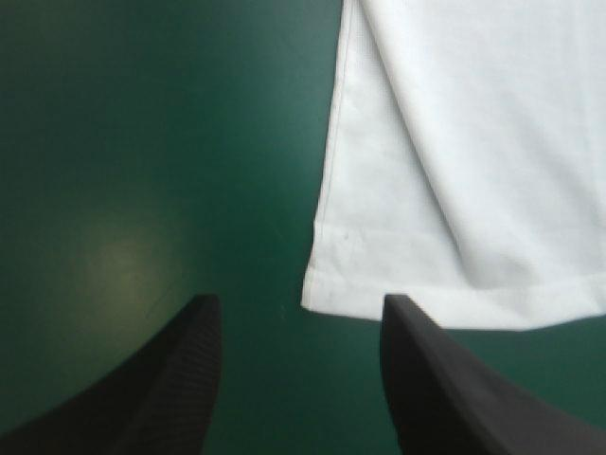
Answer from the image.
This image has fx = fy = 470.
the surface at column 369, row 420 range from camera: 255 millimetres
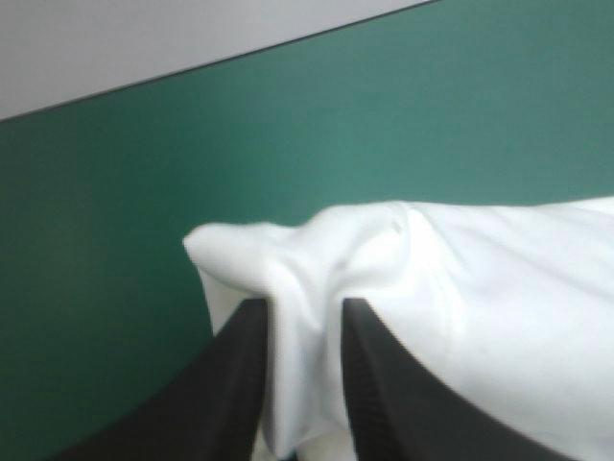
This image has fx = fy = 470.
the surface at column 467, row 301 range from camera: 169 millimetres
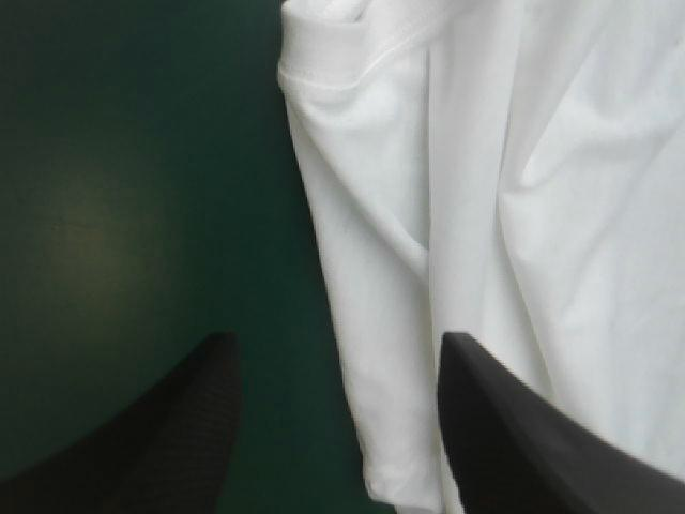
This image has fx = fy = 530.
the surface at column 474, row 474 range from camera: 96 millimetres
